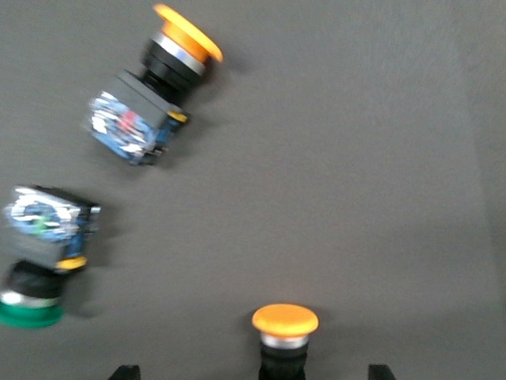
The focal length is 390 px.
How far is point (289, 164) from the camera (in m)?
0.23
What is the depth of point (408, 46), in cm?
22.3
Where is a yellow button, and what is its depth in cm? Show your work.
Pixel: (275, 320)
Opposite edges: (253, 320), (318, 320)
Size in pixels = 318 - 253 = 65 px
True size ≈ 3.8 cm
Distance = focal length * true size / size in pixels = 390 * 3.8 / 65 = 22.8 cm
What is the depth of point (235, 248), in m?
0.24
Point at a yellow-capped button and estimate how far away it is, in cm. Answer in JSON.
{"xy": [179, 29], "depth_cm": 19.3}
